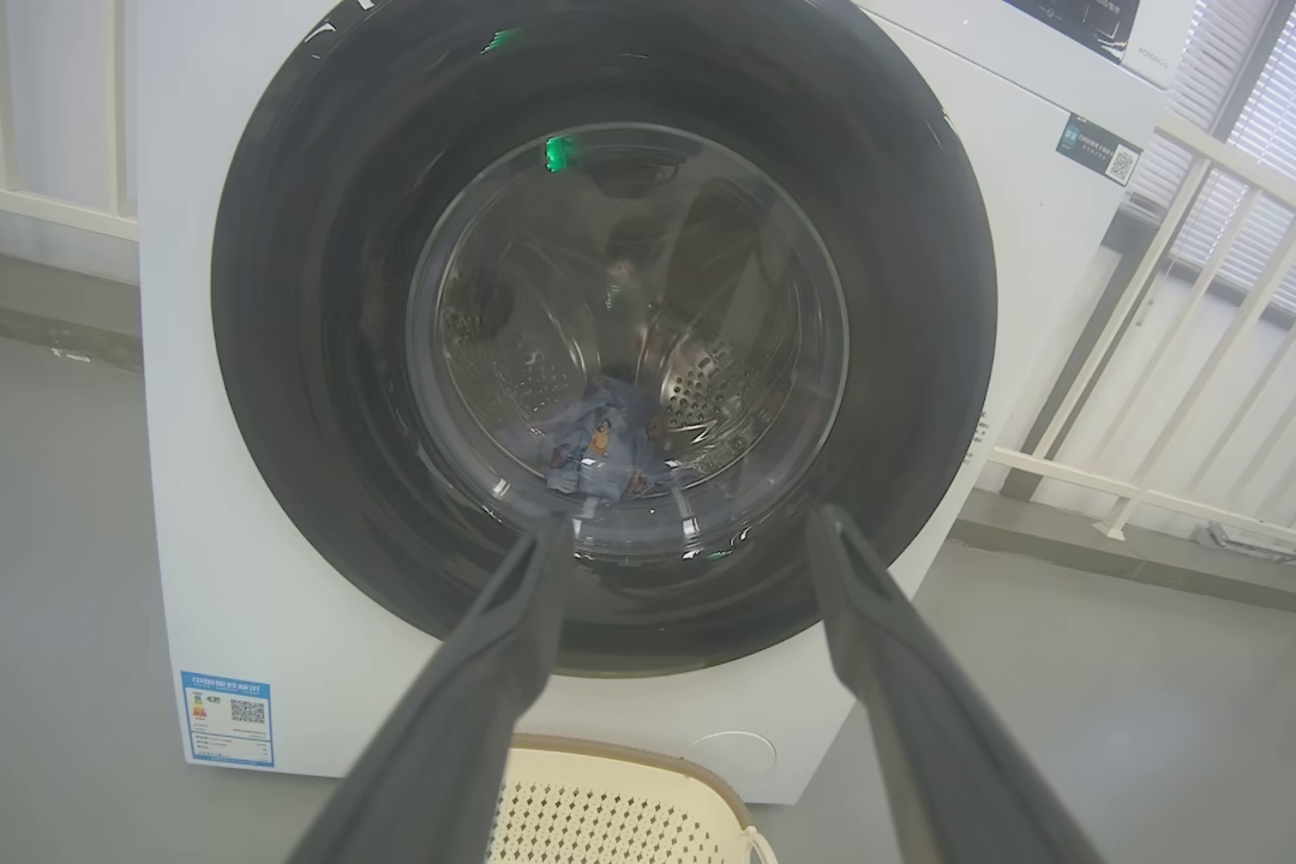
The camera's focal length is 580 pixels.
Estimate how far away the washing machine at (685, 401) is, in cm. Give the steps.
Physical size: about 59.3 cm
Edges: (147, 401), (1013, 401)
Size in the image = 1013 - 147 = 866 px
Depth = focal length * physical size / size in the image = 580 * 59.3 / 866 = 39.7 cm
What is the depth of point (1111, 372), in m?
1.406
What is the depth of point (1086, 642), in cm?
112.0
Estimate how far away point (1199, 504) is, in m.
1.553
